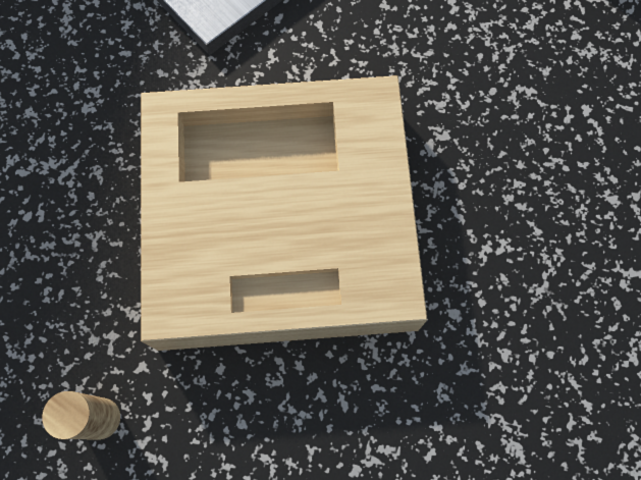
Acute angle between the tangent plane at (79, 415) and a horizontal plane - 0°
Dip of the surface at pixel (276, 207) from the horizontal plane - 0°
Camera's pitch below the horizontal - 73°
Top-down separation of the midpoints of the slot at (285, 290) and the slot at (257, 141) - 3 in
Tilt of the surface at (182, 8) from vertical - 89°
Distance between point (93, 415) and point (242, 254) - 4 in
